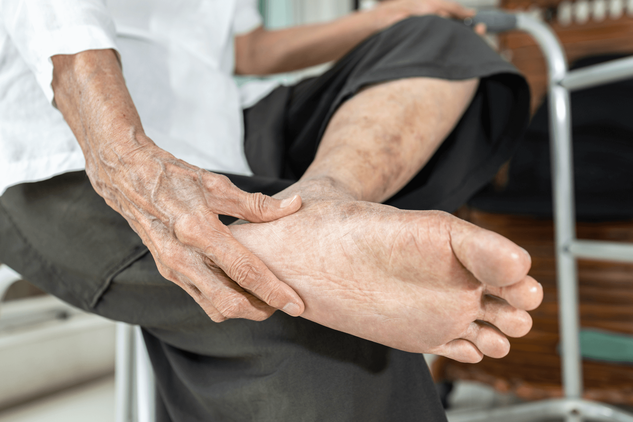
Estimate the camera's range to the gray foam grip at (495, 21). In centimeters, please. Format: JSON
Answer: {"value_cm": 61.2}
